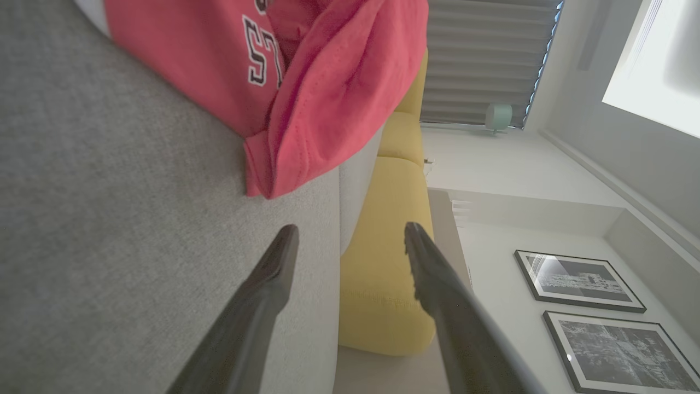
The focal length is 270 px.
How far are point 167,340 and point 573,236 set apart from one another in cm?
263.9

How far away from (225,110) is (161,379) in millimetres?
130

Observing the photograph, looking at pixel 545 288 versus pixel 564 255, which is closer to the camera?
pixel 545 288

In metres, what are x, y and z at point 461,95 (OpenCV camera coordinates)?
(1.439, -1.455, 3.414)

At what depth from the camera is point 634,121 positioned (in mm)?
2146

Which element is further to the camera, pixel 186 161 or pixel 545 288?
pixel 545 288

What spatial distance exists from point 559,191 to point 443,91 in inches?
78.83

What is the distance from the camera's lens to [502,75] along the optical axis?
3.235 meters

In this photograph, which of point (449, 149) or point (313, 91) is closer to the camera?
point (313, 91)

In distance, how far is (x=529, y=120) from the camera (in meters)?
3.434

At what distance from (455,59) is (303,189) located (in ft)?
12.204

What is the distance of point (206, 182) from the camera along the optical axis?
0.432 ft

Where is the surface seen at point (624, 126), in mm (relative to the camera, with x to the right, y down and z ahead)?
(2423, -725, 2236)

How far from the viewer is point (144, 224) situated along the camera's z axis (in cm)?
10.4

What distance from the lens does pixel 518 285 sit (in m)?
1.597

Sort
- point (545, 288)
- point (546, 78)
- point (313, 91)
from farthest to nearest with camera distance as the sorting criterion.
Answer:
point (546, 78)
point (545, 288)
point (313, 91)

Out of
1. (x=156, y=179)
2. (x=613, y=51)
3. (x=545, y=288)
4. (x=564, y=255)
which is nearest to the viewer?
(x=156, y=179)

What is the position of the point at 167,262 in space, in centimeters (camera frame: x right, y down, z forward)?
(-8.1, 2.4, 11.7)

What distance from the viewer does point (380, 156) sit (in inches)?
67.28

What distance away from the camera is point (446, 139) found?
9.882 feet

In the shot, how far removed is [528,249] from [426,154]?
1221 mm

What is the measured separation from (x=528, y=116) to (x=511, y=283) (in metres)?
2.788

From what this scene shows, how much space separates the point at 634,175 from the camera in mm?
2088
